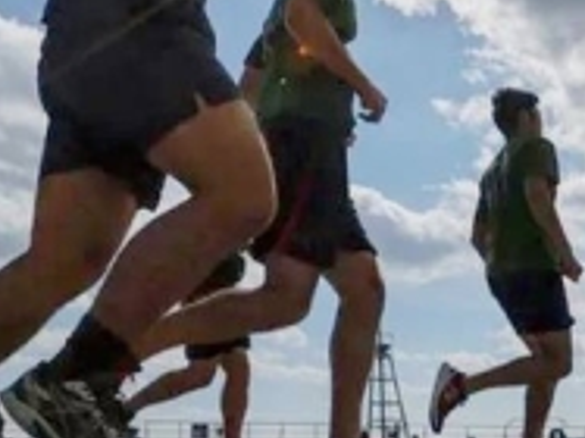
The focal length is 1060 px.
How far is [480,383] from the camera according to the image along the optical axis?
7.39 meters

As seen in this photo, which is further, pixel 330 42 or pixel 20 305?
pixel 330 42

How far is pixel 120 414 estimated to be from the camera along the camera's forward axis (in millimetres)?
2937

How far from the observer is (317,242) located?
4.87 m

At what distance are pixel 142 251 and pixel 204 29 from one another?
2.01 ft

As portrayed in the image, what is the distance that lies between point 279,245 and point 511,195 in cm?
265

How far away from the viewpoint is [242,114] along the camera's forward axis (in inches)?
107

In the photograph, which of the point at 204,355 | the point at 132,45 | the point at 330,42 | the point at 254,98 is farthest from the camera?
the point at 204,355

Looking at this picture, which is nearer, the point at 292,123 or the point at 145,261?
the point at 145,261

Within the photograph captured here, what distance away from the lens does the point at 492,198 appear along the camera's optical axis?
7.22m

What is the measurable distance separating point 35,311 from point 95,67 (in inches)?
25.4

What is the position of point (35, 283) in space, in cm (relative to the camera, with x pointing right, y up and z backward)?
(-66, -16, -270)

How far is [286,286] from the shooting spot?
15.9 feet

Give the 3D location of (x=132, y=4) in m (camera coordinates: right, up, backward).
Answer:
(-0.41, 0.55, -2.65)

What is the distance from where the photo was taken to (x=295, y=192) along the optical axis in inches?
195

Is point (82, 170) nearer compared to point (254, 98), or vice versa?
point (82, 170)

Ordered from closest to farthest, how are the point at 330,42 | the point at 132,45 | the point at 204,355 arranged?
the point at 132,45 < the point at 330,42 < the point at 204,355

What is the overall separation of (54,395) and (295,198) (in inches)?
91.1

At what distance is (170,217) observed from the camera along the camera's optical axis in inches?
108

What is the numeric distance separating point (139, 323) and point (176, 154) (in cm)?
48

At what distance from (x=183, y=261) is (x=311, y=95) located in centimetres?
243

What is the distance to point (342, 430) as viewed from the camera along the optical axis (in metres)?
4.85

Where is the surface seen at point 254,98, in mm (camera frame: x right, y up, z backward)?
(-206, 640, -5554)
